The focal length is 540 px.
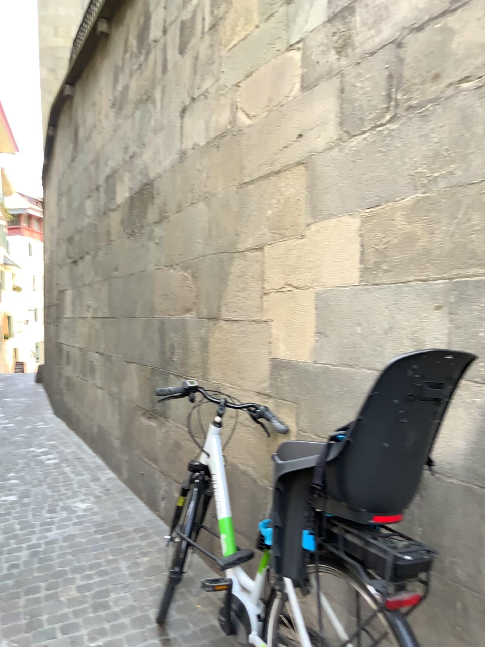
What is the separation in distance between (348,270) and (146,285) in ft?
7.47

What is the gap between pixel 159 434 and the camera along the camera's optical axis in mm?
3656

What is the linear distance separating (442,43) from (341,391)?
1.20 metres

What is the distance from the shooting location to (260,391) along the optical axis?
8.24ft

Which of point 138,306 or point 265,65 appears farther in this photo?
point 138,306

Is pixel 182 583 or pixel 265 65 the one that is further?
pixel 182 583

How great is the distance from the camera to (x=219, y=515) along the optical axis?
2.21 metres

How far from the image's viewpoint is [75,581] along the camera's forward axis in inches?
112

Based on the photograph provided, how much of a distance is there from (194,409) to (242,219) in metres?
1.21

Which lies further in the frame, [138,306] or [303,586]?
[138,306]

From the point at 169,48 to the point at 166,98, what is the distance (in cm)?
33

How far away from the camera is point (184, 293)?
3270 mm

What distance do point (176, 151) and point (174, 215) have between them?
40 centimetres

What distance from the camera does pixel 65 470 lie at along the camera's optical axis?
4840 millimetres

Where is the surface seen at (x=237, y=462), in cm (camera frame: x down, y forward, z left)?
(68, 257, 3)

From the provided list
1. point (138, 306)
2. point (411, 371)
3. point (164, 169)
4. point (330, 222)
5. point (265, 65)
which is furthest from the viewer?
point (138, 306)

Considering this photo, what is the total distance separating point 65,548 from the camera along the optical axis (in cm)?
321

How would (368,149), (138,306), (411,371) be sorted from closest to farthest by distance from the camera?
(411,371) → (368,149) → (138,306)

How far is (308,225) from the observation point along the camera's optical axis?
2203mm

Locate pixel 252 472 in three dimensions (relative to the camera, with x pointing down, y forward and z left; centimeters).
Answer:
(72, 254, -4)

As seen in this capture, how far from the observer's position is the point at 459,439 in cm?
155

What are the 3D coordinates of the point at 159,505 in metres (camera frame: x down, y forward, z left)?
(1.20, 3.48, 0.55)

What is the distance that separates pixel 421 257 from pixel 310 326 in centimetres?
61
